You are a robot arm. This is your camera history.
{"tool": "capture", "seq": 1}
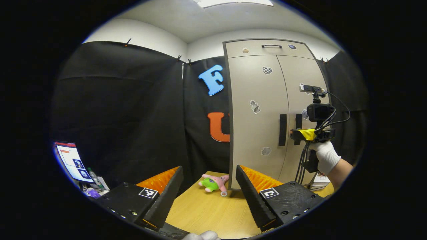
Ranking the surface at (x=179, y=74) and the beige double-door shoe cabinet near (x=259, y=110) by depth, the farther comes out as the surface at (x=179, y=74).
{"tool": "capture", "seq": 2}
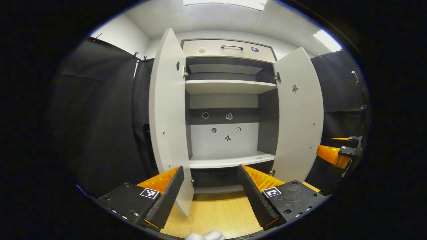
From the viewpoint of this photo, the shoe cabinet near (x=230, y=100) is twenty-eight inches away.
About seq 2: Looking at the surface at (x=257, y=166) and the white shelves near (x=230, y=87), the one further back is the surface at (x=257, y=166).
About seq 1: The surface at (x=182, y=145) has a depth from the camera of thirty-seven inches.
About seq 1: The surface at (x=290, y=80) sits thirteen inches from the camera.
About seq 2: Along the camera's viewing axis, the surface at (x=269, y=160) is nineteen inches out.
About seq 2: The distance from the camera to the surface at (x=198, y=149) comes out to twenty-nine inches.
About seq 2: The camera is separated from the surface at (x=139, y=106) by thirty-one inches.
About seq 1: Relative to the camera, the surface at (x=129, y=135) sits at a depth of twenty-two inches.
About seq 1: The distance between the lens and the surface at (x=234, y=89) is seventeen inches.
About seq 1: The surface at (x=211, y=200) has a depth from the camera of twenty inches.
